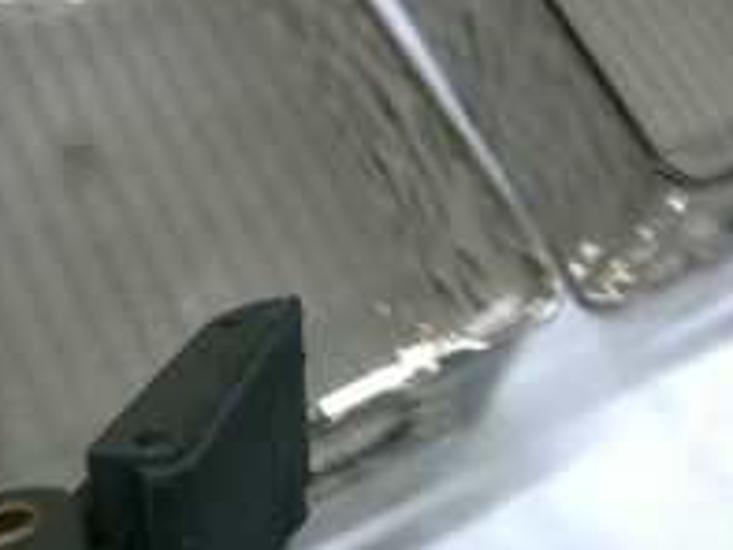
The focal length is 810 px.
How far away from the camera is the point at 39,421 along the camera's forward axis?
0.23m

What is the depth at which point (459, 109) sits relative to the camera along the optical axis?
0.28 meters

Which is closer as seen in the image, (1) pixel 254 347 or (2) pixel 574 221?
(1) pixel 254 347

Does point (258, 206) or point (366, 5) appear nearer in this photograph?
point (366, 5)

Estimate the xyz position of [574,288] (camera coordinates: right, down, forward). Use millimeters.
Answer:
(65, 4, 244)

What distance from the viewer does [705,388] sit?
0.23 m

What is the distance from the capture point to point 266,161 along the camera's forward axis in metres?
0.27

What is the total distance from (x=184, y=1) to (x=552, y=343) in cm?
17.3

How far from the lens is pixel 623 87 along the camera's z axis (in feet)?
0.93

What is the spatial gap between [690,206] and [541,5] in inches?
2.52

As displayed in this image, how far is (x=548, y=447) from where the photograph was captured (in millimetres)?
226

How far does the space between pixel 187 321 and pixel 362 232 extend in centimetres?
5.8

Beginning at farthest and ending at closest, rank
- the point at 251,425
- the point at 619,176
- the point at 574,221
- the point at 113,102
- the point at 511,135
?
the point at 113,102 → the point at 511,135 → the point at 574,221 → the point at 619,176 → the point at 251,425

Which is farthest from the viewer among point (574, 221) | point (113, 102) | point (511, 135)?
point (113, 102)

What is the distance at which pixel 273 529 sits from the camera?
0.296 ft

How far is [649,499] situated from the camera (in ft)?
0.72

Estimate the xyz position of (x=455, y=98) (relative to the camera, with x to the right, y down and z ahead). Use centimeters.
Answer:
(3.2, -6.1, 27.8)

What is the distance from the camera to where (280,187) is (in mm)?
260

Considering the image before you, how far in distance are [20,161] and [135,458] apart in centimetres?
21.6

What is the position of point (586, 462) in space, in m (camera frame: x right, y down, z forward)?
(0.063, 0.054, 0.224)

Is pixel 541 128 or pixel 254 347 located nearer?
pixel 254 347

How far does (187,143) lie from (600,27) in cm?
15.5

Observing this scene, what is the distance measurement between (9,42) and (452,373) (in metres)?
0.20
